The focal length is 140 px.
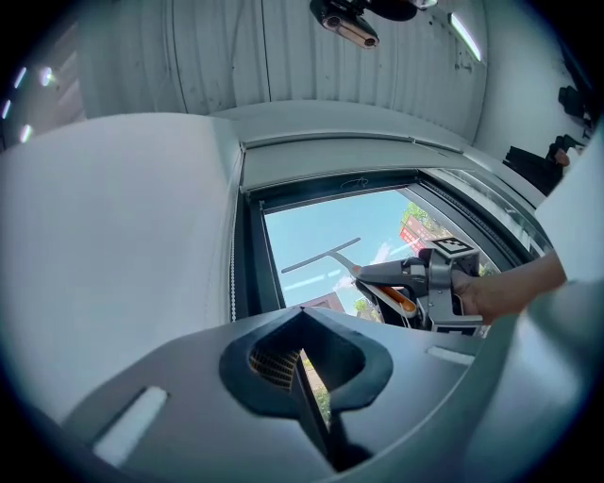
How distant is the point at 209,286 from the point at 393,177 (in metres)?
0.706

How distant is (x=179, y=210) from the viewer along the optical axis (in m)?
0.126

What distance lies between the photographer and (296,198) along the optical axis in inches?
17.32

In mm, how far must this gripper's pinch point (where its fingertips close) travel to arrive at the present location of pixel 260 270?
159

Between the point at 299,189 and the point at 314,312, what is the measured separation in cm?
41.1

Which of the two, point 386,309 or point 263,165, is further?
point 263,165

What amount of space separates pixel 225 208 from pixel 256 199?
15.2 centimetres

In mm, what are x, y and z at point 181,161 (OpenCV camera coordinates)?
(-153, -99, 137)

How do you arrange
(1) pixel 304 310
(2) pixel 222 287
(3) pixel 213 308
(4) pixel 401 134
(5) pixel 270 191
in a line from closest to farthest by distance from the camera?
(1) pixel 304 310 → (3) pixel 213 308 → (2) pixel 222 287 → (5) pixel 270 191 → (4) pixel 401 134

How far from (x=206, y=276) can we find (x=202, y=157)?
8.34 inches

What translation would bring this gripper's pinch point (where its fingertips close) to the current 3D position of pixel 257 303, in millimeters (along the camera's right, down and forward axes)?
(-75, 46, 92)

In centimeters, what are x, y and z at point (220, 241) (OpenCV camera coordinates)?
(-13.2, 0.6, 21.4)

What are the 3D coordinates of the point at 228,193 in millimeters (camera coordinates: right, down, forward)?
(-182, -112, 327)

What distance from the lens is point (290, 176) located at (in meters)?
0.386

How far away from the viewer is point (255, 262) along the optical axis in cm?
25.8

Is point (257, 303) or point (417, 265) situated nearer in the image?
point (417, 265)

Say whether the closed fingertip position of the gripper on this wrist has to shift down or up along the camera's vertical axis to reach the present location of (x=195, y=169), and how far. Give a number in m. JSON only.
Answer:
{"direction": "up", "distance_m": 0.159}

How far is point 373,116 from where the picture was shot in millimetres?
985

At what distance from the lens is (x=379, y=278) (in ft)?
0.587

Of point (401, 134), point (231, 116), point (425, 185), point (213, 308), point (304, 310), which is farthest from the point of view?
point (401, 134)

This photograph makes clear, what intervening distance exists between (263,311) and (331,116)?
4.432 feet

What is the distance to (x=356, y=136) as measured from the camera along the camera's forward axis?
1004 mm

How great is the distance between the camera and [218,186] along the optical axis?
0.873 ft

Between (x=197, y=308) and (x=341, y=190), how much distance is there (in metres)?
0.489

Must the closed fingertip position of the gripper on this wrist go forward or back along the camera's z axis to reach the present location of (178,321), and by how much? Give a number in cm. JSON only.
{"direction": "back", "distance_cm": 2.7}

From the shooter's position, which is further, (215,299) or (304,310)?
(215,299)

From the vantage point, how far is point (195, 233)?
0.492ft
